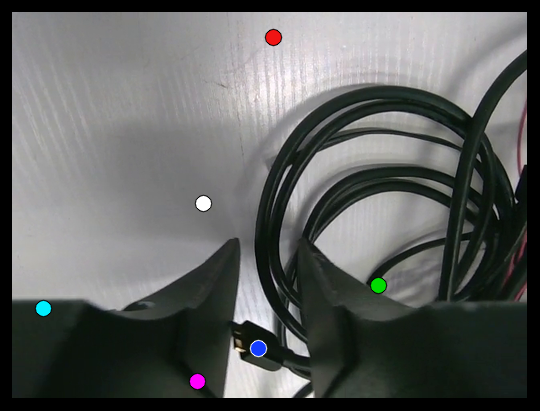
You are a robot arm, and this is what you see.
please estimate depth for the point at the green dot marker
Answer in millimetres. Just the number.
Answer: 184
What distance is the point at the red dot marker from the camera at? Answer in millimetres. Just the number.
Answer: 123
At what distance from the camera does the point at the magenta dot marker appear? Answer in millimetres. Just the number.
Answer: 69
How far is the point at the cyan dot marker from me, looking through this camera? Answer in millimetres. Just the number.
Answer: 33
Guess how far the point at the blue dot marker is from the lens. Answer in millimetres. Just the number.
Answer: 125
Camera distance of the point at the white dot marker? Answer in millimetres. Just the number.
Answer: 144
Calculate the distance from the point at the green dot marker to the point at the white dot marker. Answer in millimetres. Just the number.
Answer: 114
